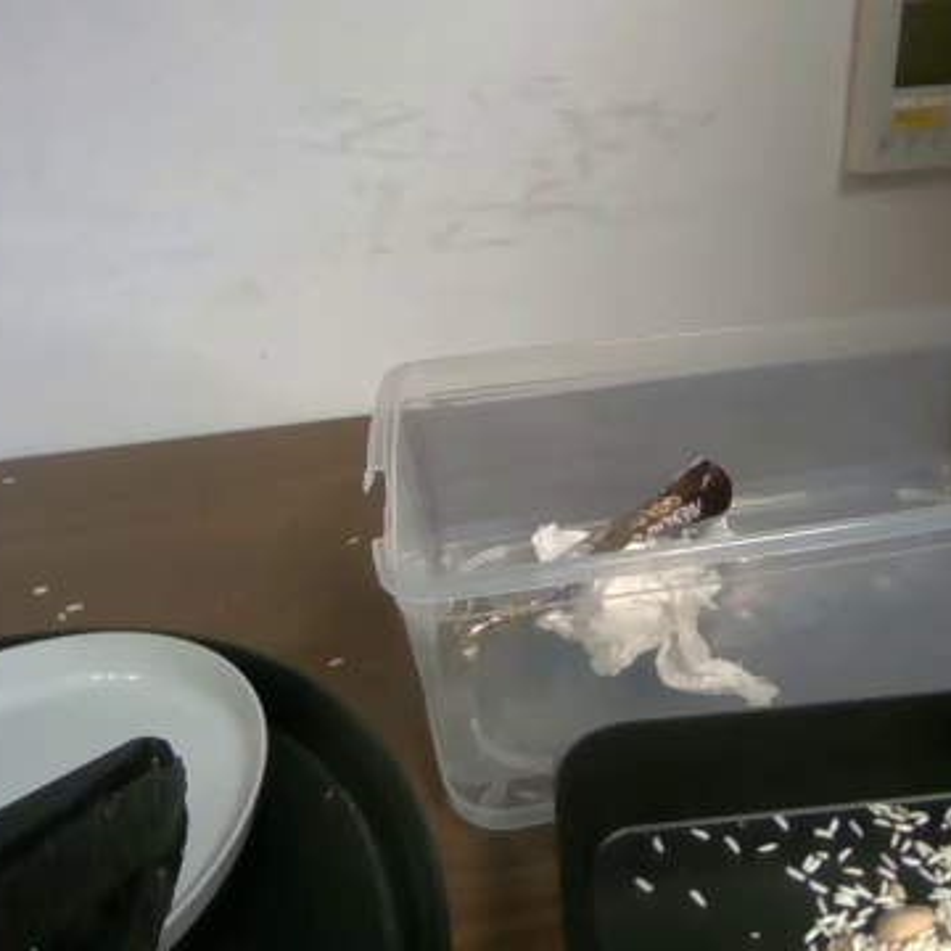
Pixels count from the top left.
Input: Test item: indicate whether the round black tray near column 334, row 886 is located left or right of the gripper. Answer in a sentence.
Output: Compared with the jaws, the round black tray near column 334, row 886 is off to the left.
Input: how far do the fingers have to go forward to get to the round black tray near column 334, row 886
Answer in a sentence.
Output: Measured along the approach axis, the fingertips are short of the round black tray near column 334, row 886 by 0.126 metres.
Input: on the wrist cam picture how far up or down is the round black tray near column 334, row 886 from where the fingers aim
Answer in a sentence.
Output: Viewed through the wrist-mounted camera, the round black tray near column 334, row 886 is displaced vertically from the gripper's boresight by 0.168 metres down.
